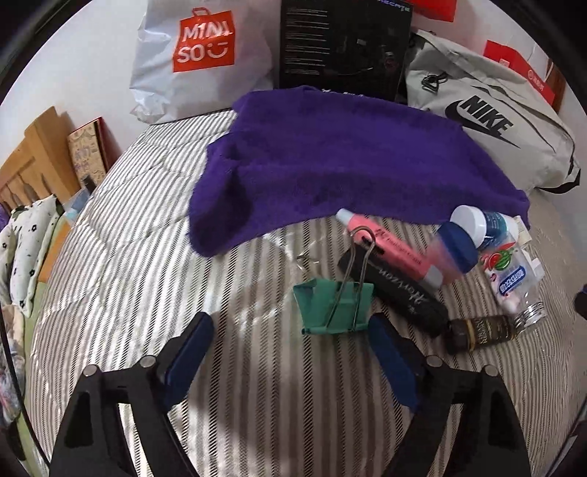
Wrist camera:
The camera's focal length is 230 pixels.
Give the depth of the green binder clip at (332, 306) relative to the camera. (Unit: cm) About 10.8 centimeters.
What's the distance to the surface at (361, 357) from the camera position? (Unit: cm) About 10.9 centimeters.
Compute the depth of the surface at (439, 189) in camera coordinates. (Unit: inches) About 5.5 inches.
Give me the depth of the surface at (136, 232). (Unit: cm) About 15.6 centimeters.
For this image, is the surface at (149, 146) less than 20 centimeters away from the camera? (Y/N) N.
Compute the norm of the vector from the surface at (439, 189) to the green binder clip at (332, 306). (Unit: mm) About 124 millimeters.
